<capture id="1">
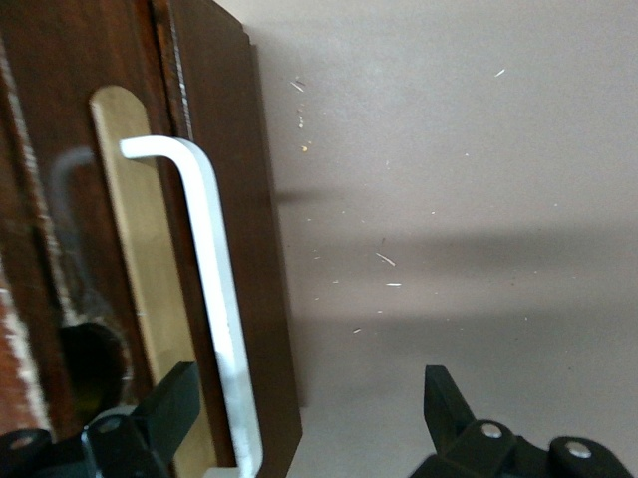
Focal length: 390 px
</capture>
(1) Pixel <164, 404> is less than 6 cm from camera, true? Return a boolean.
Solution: false
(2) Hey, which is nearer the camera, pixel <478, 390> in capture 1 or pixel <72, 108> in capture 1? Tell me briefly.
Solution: Should be pixel <72, 108> in capture 1.
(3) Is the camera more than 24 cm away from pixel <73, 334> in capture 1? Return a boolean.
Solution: false
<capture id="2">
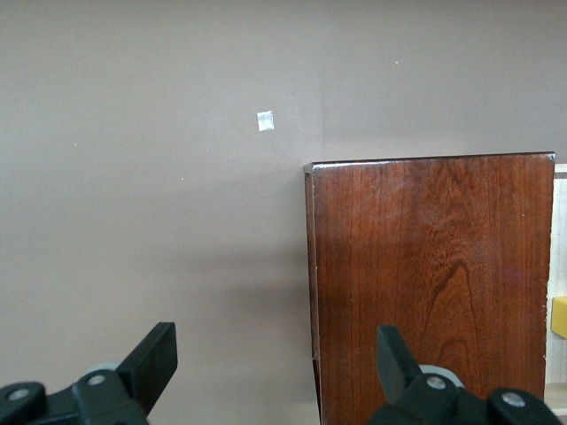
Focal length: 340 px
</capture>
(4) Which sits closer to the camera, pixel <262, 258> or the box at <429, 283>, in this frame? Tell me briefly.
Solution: The box at <429, 283> is closer.
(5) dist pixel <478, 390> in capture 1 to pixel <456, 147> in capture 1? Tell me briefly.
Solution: Looks like 19.2 cm.
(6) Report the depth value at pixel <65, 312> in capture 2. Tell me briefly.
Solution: It's roughly 59.8 cm from the lens.
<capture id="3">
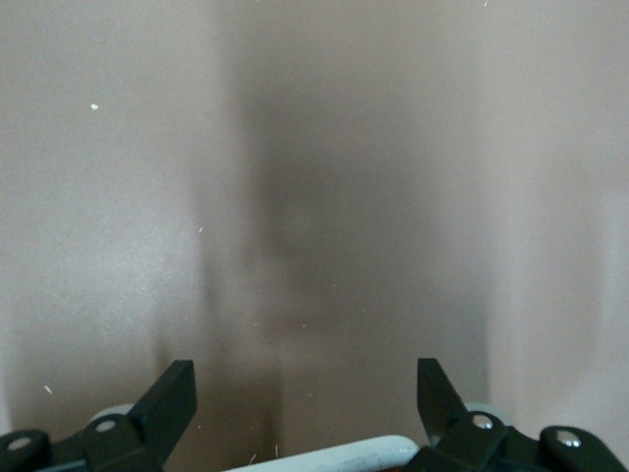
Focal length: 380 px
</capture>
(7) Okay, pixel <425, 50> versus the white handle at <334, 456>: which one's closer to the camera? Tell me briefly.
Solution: I'd say the white handle at <334, 456>.
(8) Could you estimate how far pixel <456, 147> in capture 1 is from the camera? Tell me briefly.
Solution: I'd estimate 27.2 cm.
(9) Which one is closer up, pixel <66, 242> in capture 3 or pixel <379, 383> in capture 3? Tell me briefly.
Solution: Pixel <66, 242> in capture 3, I think.
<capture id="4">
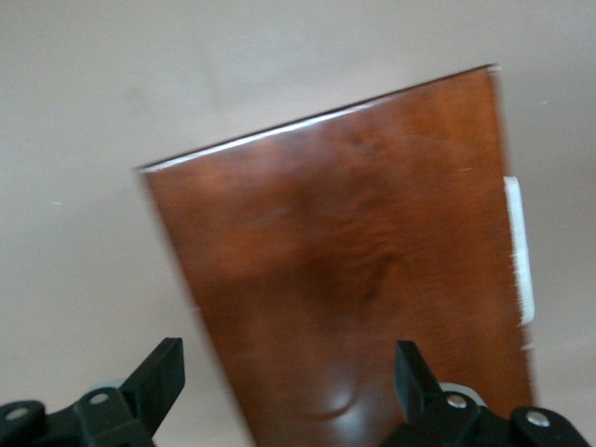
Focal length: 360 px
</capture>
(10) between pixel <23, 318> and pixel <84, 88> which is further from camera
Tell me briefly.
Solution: I think pixel <23, 318>.
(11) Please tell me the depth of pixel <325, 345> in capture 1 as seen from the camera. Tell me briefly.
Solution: Maybe 32.9 cm.
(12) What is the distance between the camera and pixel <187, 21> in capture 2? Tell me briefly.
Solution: Maybe 54.0 cm.
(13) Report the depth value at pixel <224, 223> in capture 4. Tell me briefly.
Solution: Roughly 26.4 cm from the viewpoint.
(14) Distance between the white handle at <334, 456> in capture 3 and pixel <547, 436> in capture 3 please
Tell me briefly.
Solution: Around 8.8 cm.
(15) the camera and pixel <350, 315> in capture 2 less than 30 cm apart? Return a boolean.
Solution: false
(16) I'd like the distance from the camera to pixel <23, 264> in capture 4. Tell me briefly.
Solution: Looks like 48.0 cm.
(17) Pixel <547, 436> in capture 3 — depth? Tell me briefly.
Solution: The depth is 9.9 cm.
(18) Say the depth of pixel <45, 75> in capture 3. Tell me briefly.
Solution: Depth: 24.2 cm.
